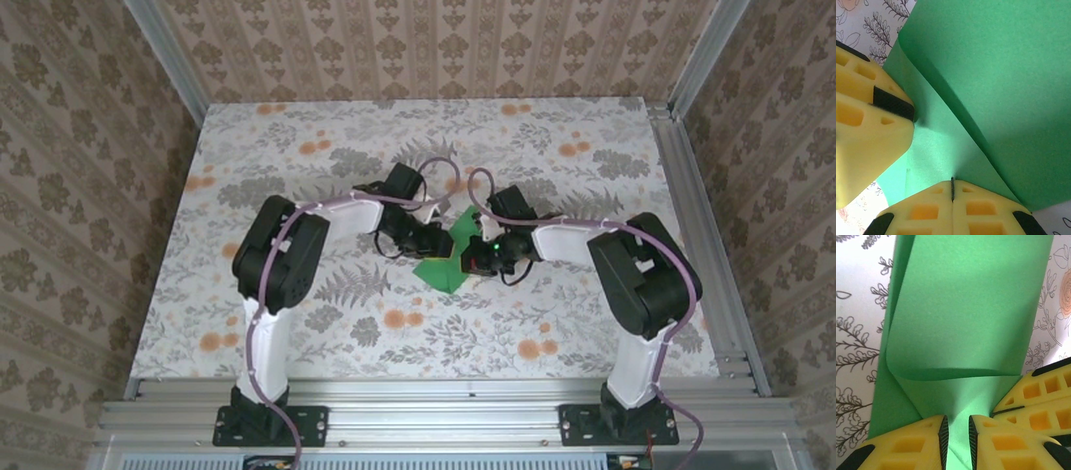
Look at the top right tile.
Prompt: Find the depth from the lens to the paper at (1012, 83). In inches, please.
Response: 2.7 inches

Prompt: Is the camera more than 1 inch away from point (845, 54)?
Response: yes

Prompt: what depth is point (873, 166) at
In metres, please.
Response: 0.072 metres

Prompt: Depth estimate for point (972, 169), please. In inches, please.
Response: 3.3 inches

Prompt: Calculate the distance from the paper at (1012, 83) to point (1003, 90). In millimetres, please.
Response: 4 millimetres

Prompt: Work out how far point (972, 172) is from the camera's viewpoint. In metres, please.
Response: 0.083 metres

